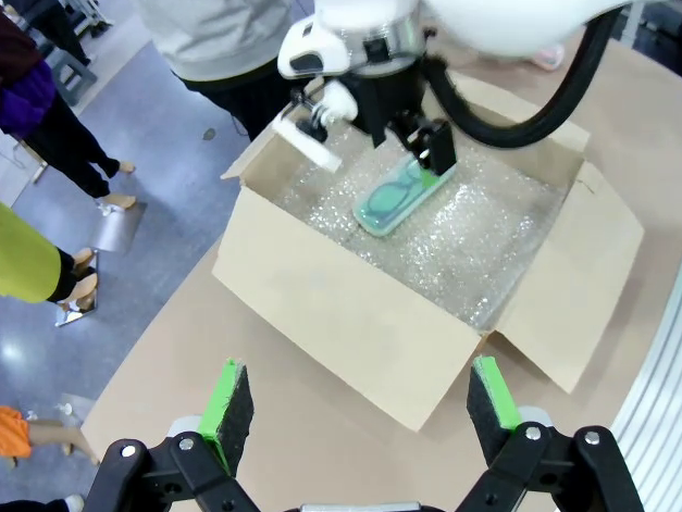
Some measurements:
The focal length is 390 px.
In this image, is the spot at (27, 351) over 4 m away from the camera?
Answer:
no
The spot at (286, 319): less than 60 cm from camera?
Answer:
yes
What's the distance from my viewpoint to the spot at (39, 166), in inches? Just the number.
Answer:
92.4
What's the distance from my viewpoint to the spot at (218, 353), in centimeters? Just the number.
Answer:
50.8
